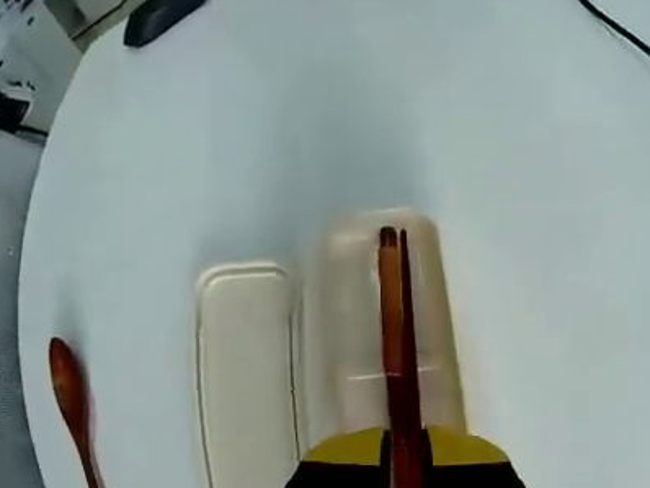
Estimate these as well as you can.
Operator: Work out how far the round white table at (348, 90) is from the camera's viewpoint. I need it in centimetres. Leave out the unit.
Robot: 19.3
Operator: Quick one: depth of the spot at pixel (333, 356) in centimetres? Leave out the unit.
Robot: 14.4
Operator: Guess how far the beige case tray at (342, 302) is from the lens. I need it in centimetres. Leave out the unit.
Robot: 14.8
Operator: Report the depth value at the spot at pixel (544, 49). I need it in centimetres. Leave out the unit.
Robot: 18.1
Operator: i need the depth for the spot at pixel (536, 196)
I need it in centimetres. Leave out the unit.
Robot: 14.9
